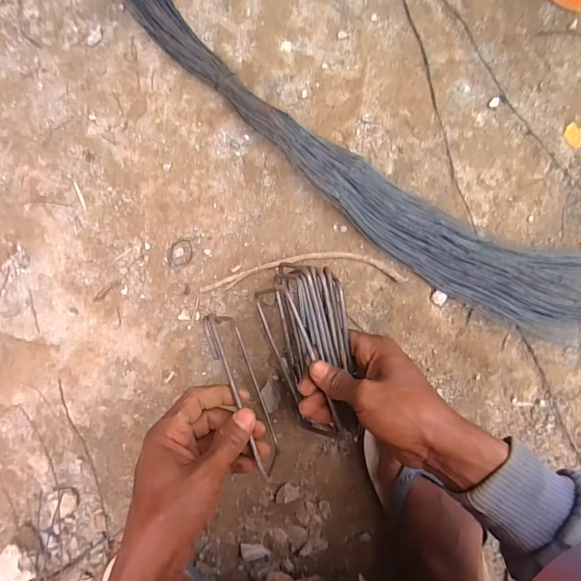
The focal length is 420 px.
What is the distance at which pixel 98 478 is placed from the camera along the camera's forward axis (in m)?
0.446

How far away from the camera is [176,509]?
27.5 centimetres

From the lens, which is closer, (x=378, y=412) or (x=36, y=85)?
(x=378, y=412)

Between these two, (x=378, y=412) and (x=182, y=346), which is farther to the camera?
(x=182, y=346)

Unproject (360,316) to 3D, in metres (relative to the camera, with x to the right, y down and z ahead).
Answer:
(0.077, 0.028, 0.456)

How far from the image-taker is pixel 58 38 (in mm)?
451

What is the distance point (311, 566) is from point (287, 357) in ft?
0.790

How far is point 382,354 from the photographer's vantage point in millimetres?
330

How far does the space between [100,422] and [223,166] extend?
12.08 inches

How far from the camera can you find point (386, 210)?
0.434 m

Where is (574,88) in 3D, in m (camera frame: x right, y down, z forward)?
(0.334, -0.237, 0.488)

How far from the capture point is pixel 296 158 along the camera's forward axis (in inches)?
16.73

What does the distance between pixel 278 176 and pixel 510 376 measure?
1.119 ft

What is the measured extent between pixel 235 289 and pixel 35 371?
0.222m

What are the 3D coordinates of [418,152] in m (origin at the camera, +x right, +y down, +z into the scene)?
(0.140, -0.152, 0.456)

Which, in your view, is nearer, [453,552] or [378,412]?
[378,412]

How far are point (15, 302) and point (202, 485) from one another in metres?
0.299

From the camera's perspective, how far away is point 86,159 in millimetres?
454

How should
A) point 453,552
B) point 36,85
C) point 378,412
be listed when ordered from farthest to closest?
point 36,85
point 453,552
point 378,412

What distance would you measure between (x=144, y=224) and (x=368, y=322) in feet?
0.881

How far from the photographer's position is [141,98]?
0.451m

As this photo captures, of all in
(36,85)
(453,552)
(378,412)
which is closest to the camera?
(378,412)

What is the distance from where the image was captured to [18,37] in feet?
1.467
